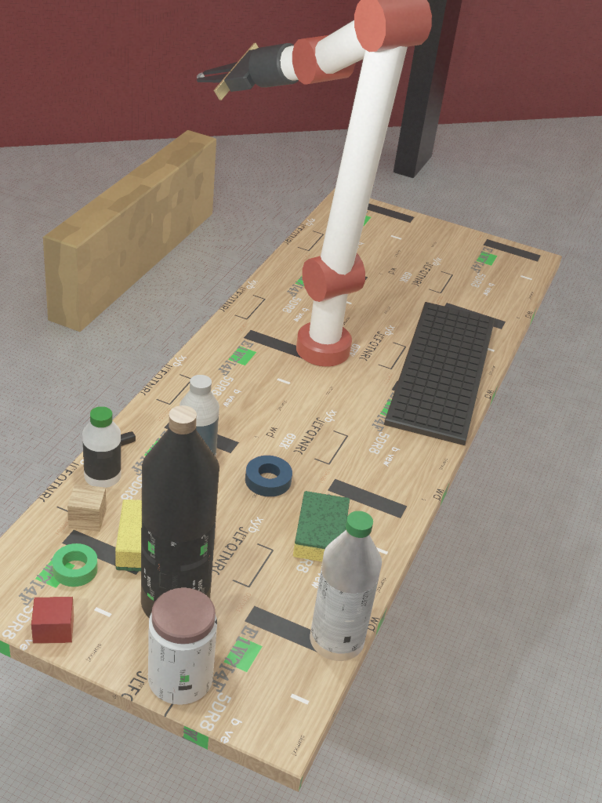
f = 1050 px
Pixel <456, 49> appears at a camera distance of 3.90 metres.
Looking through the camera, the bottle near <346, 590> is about 1.21 metres away.
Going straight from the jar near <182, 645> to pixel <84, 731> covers 0.84 metres.
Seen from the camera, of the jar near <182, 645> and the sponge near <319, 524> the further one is the sponge.
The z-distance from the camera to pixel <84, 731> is 1.89 metres.
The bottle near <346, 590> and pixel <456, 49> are 3.13 metres apart.
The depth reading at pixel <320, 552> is 1.41 metres.
